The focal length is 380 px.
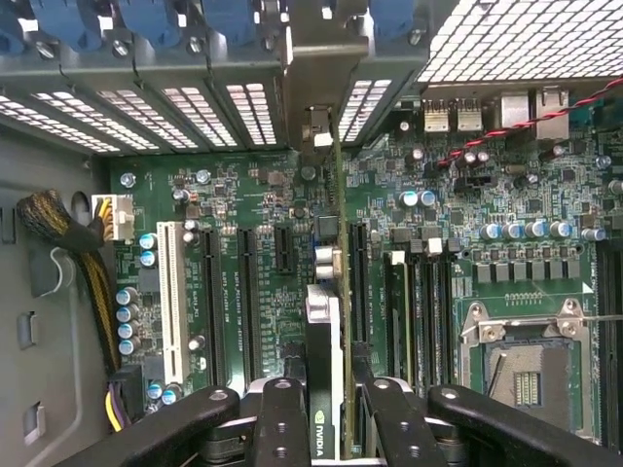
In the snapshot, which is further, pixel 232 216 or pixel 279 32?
pixel 232 216

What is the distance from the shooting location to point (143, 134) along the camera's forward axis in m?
0.172

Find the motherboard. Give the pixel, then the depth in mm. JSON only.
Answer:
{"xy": [244, 195], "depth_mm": 215}

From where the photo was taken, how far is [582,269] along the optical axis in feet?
0.723

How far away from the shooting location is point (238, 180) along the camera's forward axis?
0.215m

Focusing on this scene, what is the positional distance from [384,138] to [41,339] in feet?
0.635

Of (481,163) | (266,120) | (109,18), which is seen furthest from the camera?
(481,163)

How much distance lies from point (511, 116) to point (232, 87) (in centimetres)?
14.4

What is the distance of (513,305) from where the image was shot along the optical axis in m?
0.219

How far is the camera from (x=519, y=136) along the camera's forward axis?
0.202 m

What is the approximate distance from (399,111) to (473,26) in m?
0.072

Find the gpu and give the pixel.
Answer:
[323,341]

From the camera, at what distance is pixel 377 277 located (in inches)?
8.57

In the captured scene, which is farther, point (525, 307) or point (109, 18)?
point (525, 307)

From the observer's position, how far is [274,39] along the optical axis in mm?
105

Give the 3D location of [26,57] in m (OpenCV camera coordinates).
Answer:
(-0.078, -0.050, 0.104)

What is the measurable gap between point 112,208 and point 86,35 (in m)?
0.107

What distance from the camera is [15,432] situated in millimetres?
146

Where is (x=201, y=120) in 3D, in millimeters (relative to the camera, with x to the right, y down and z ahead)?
(-44, -48, 154)
